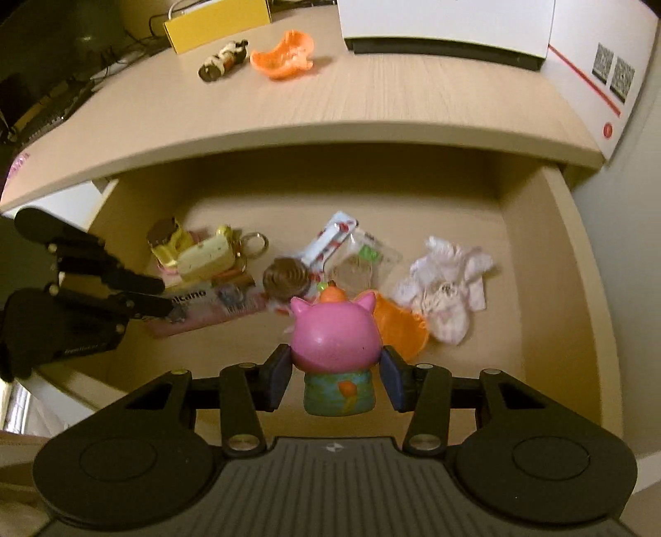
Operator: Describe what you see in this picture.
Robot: Black gripper fingers are around a small pink and teal toy above an open, light wood drawer holding a keyring, a crumpled white item, an orange piece and other small things, with more objects on the desktop above and another black gripper at the left.
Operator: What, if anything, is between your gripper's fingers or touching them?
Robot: A small toy with a pink, eared top
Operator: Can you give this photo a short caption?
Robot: A robot gripper works over an open desk drawer of small odds and ends.
Operator: Determine whether the pink pig toy at <334, 335> is located at a distance greater than 6 centimetres from the camera. Write 1 for yes and 0 for no.
Robot: 1
